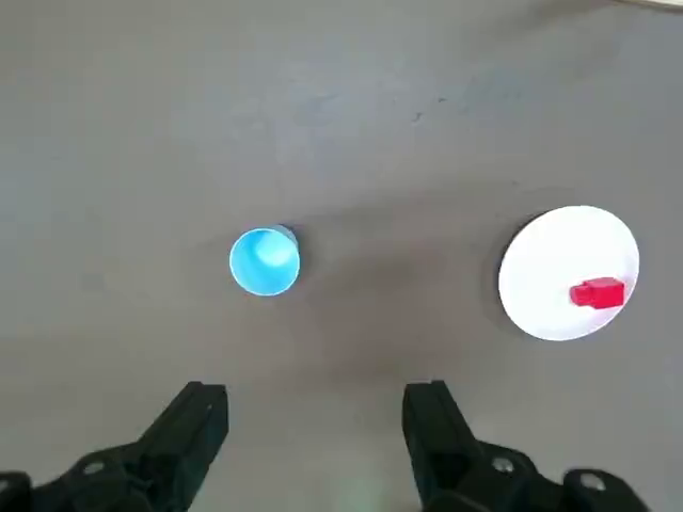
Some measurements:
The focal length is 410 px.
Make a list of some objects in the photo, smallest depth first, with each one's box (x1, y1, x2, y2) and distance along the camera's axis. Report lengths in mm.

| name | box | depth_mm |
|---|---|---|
| red plastic block | [570, 277, 625, 309] | 523 |
| blue cup | [228, 225, 300, 297] | 526 |
| white plate | [498, 206, 639, 341] | 530 |

